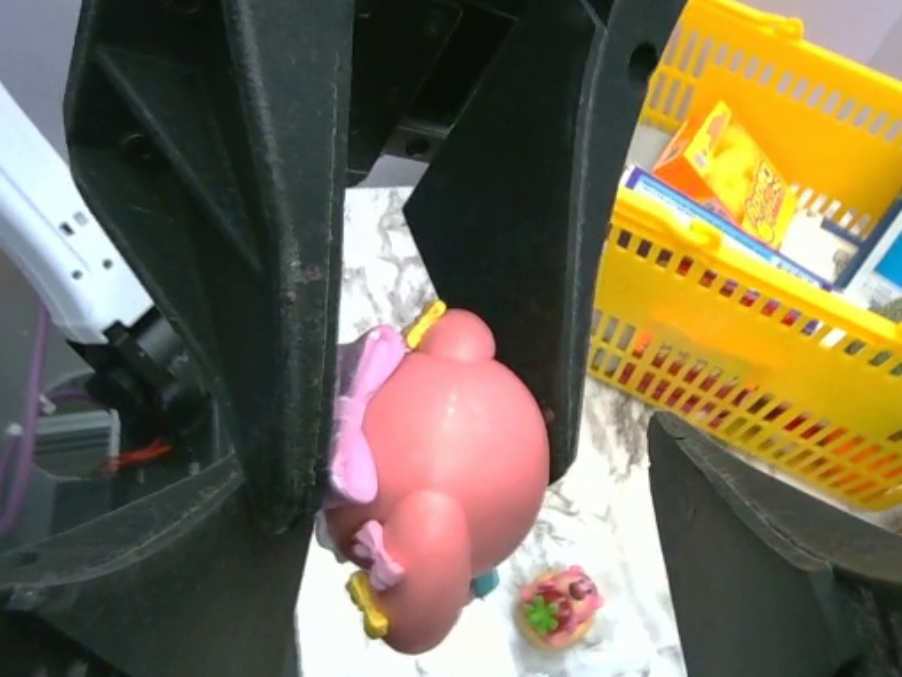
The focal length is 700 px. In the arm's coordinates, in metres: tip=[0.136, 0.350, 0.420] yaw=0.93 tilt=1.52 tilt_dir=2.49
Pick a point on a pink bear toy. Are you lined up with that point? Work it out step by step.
Pink bear toy: pixel (442, 449)
Going straight down, the gripper lands at: (483, 430)
Offset right in the picture: about -0.011 m
Offset up in the picture: about -0.025 m
Picture right, in the arm's axes = (cos(yaw), sin(yaw)) = (cos(0.93), sin(0.93)) = (0.598, 0.802)
Picture up, in the arm's axes = (-sin(yaw), cos(yaw)) = (-0.802, 0.598)
Move = offset right * picture right + offset up * picture up = -0.011 * (0.598, 0.802) + (-0.025) * (-0.802, 0.598) = (0.013, -0.024) m
New position = tip + move = (0.136, 0.350) + (0.013, -0.024) = (0.149, 0.326) m
Length of the move = sqrt(0.013^2 + (-0.024)^2) = 0.027 m
Lined up (within 0.02 m)? 0.027 >= 0.02, so no
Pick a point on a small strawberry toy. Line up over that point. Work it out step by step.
Small strawberry toy: pixel (560, 601)
Going straight down, the gripper lands at: (483, 430)
Offset right in the picture: about 0.116 m
Offset up in the picture: about 0.075 m (measured in the arm's xy plane; from this camera angle, the point appears below the landing spot)
Picture right, in the arm's axes = (cos(yaw), sin(yaw)) = (cos(0.93), sin(0.93)) = (0.598, 0.802)
Picture up, in the arm's axes = (-sin(yaw), cos(yaw)) = (-0.802, 0.598)
Move = offset right * picture right + offset up * picture up = 0.116 * (0.598, 0.802) + 0.075 * (-0.802, 0.598) = (0.009, 0.138) m
New position = tip + move = (0.136, 0.350) + (0.009, 0.138) = (0.145, 0.488) m
Length of the move = sqrt(0.009^2 + 0.138^2) = 0.138 m
Lined up before the move (within 0.02 m)? 0.138 >= 0.02, so no
